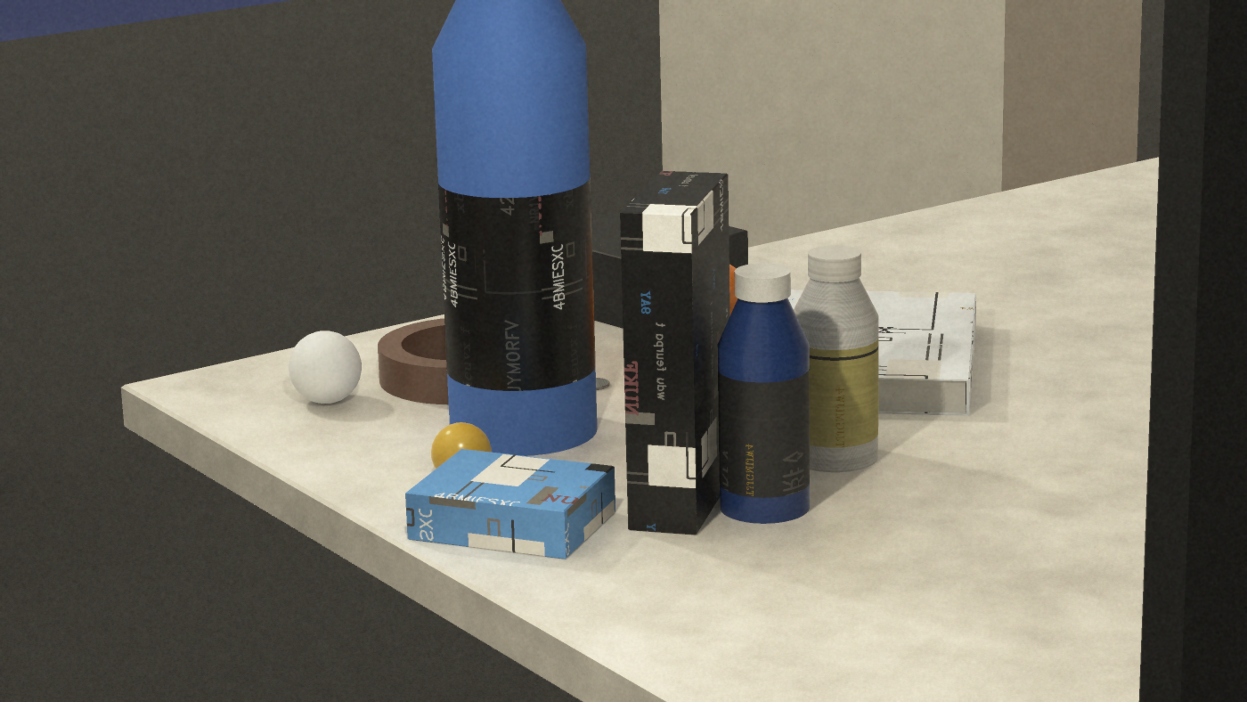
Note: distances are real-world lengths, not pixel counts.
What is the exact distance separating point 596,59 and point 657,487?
175.13 inches

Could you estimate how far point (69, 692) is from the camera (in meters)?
2.84

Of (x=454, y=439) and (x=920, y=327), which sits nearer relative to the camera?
(x=454, y=439)

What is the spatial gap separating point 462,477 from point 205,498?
1950 millimetres

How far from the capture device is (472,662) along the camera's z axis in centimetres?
288.5

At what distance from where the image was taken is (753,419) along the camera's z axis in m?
1.46

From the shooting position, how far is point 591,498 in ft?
4.78

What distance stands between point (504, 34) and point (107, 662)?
1.56 metres

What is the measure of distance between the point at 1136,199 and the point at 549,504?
2.703ft

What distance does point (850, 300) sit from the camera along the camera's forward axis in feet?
5.00

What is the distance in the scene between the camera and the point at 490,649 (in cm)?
291.5

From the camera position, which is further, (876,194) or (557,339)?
(876,194)

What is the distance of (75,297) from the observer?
13.862 feet

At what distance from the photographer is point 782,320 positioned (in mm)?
1449

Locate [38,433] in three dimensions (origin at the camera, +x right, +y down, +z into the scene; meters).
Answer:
(-0.777, 0.109, 3.619)

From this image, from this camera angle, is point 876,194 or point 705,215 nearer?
point 705,215

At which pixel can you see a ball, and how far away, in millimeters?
(325, 367), 1657 millimeters

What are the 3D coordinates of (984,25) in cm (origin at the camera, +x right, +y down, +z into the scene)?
(42.6, -38.4, 321.2)
